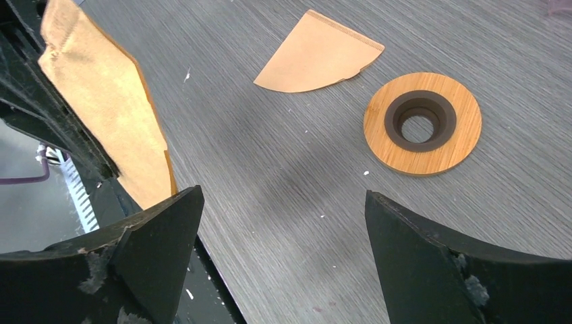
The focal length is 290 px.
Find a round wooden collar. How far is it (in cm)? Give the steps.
Position in the image: (423, 94)
Opposite edges: (383, 162), (461, 84)
Size in pixels = √((461 − 383)² + (162 − 84)²) = 110 px
Physical size ≈ 9.9 cm
Distance = focal length × physical size / size in pixels = 290 × 9.9 / 110 = 26.1 cm
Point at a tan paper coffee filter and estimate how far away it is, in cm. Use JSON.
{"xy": [324, 53], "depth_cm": 34.2}
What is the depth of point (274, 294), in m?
0.29
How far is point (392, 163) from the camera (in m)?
0.27
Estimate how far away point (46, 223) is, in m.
0.42
